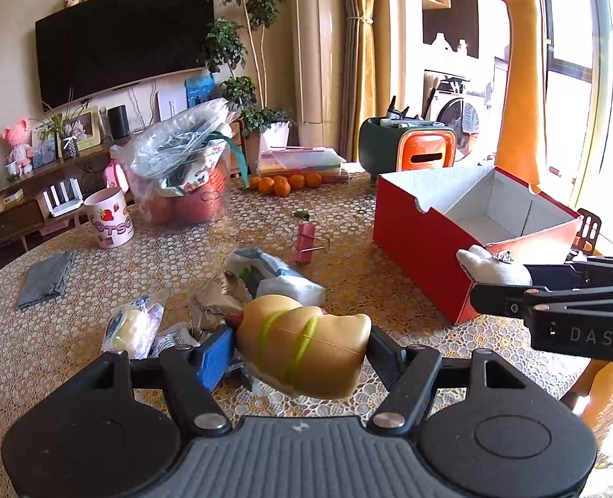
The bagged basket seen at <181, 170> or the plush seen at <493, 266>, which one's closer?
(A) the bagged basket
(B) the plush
(B) the plush
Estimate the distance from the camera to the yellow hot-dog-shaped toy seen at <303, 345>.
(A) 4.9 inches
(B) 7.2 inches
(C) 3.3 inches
(A) 4.9 inches
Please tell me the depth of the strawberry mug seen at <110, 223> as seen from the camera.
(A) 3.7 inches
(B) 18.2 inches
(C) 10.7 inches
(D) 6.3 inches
(B) 18.2 inches
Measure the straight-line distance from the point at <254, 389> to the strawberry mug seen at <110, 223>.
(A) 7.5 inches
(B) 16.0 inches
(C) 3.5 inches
(B) 16.0 inches
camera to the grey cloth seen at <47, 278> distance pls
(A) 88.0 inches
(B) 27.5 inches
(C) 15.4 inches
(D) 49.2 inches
(C) 15.4 inches
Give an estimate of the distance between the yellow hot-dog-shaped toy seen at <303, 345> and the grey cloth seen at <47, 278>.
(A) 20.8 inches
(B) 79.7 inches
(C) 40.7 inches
(A) 20.8 inches
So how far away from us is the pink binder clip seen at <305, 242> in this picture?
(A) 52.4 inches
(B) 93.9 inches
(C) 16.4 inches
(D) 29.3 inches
(C) 16.4 inches
